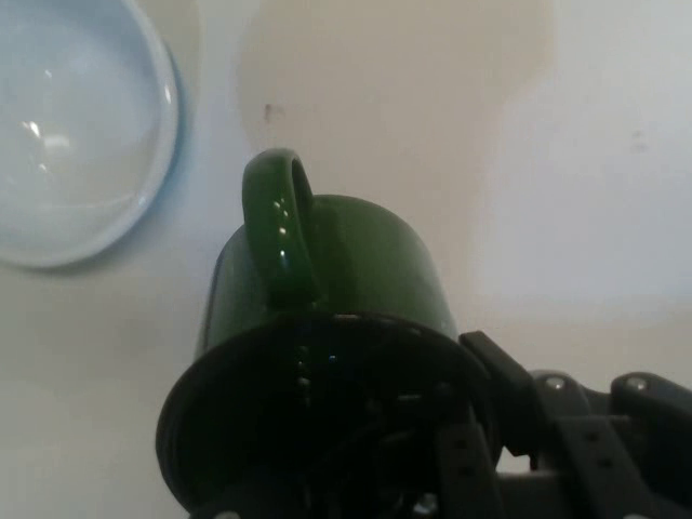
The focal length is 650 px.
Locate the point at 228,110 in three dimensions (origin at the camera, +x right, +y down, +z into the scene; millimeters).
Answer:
(-63, -79, 351)

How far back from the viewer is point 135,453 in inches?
14.88

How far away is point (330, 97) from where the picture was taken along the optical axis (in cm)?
34.2

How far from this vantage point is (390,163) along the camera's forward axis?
34.0 centimetres

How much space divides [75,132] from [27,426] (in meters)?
0.17

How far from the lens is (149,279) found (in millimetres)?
366

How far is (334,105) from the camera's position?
0.34 meters

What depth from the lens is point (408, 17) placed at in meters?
0.33

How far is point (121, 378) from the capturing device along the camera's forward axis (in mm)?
375

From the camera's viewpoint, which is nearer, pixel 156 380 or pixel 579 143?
pixel 579 143

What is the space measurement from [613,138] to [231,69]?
198 millimetres

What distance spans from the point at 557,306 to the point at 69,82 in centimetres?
28.1

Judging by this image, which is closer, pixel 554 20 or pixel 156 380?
pixel 554 20

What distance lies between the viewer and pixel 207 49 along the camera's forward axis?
0.35 meters

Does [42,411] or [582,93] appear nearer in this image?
[582,93]

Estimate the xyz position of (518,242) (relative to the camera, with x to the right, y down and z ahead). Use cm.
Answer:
(8.8, -0.8, 33.4)

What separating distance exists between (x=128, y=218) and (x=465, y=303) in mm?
172

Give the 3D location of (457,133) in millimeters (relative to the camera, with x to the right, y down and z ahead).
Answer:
(57, -64, 334)

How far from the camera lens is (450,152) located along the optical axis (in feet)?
1.10

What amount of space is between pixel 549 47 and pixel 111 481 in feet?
1.10
